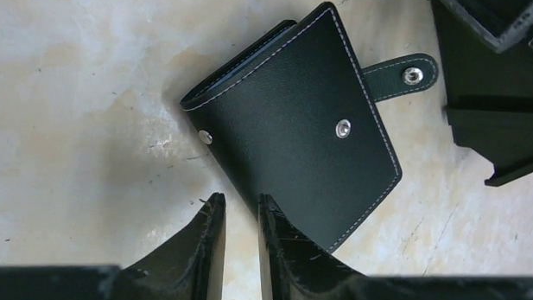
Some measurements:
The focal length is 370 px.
Is the pointing axis of your fingers within 2 inches of the black card holder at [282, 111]? Return a boolean. True
How far is the black card holder from where the picture was taken? Measure in inches. No need to be exact. Number only. 6
